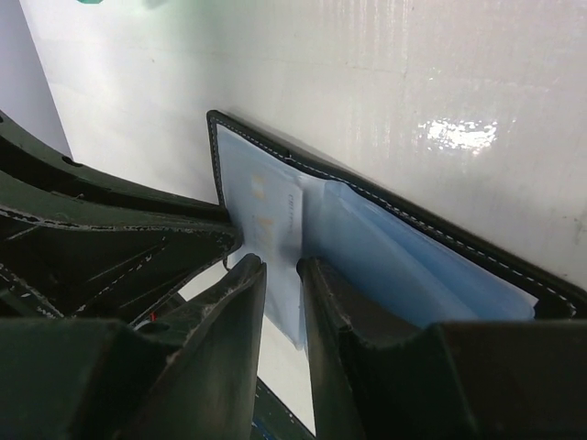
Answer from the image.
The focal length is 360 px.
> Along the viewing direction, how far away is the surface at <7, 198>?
about 12.3 centimeters
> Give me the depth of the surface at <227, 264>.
about 22.0 centimeters
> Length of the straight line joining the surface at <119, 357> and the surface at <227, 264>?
about 19.1 centimeters
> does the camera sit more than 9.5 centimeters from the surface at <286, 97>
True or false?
true
